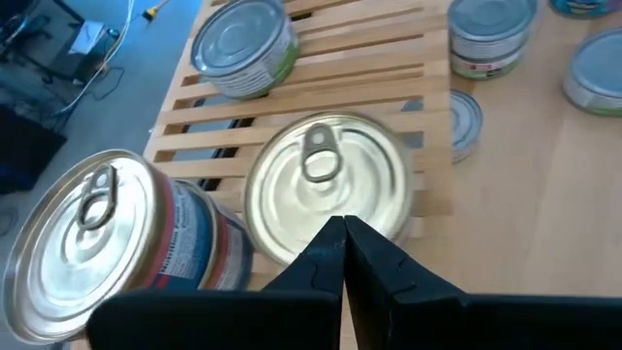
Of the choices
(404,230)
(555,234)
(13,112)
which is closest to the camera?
(404,230)

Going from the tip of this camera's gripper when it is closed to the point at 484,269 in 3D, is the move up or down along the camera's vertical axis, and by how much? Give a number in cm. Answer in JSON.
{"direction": "down", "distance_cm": 6.8}

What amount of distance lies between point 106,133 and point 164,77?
0.561 meters

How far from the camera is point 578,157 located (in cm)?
30.4

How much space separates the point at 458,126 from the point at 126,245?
0.317 meters

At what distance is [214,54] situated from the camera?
0.249m

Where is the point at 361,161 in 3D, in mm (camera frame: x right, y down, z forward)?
(24, -8, 157)

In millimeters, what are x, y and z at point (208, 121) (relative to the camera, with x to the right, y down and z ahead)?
(-90, -49, 267)

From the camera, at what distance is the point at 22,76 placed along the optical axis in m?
2.455

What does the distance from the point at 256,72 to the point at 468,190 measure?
0.245 meters

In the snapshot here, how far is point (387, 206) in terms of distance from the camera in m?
0.144

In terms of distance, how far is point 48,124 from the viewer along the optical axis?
2.371 metres

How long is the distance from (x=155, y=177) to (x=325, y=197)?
80 millimetres

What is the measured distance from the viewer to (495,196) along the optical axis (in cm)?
31.8

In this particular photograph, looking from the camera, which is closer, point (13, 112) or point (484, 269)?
point (484, 269)

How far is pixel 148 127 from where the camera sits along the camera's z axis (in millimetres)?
2015

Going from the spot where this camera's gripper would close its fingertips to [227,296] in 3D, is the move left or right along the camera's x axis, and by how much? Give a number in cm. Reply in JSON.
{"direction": "left", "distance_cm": 2.0}

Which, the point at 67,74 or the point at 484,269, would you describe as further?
the point at 67,74

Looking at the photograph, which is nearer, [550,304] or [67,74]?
[550,304]

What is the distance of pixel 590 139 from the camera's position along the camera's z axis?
30.7 cm

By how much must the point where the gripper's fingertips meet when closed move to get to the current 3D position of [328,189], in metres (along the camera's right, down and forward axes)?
(-0.003, -0.014, 0.046)

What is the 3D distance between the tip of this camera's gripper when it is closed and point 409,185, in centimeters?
5.3

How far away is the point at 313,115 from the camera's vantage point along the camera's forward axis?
0.584 feet

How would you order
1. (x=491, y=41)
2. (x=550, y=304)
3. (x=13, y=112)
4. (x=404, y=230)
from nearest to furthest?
(x=550, y=304) < (x=404, y=230) < (x=491, y=41) < (x=13, y=112)

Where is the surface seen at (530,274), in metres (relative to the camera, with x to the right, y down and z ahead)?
(0.195, 0.087, 0.281)

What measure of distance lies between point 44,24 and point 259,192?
12.855ft

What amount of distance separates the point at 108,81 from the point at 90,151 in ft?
2.090
